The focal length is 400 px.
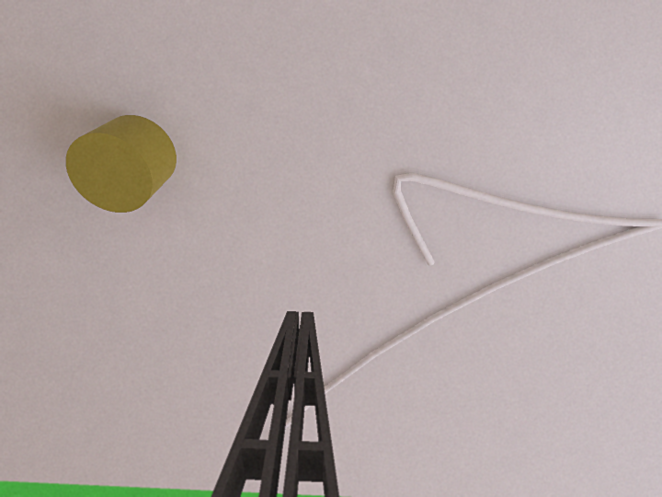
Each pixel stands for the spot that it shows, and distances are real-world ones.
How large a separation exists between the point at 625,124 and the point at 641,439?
0.797ft

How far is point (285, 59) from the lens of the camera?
16.5 cm

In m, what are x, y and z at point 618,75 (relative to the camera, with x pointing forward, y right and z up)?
(0.166, 0.118, 0.071)

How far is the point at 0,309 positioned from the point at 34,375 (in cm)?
5.6

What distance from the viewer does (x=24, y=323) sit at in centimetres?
24.2

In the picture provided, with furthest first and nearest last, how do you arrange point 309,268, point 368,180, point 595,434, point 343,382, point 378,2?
1. point 595,434
2. point 343,382
3. point 309,268
4. point 368,180
5. point 378,2

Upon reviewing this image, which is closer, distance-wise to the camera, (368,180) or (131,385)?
(368,180)

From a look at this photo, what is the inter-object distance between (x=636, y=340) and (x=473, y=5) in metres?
0.214

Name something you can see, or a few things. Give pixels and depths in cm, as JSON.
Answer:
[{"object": "cylinder", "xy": [121, 163], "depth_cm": 15.9}]

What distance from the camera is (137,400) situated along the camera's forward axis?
27.7 centimetres

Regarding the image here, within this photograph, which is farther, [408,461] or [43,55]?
[408,461]

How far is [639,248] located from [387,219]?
13.2 centimetres

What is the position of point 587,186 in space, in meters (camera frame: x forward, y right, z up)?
(0.191, 0.122, 0.029)

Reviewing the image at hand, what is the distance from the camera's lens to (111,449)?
1.009 feet

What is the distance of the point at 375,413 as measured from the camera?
11.06 inches

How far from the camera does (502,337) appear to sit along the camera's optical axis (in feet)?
0.794

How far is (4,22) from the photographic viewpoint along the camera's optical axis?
15.9 cm

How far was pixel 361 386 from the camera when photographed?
0.874 ft
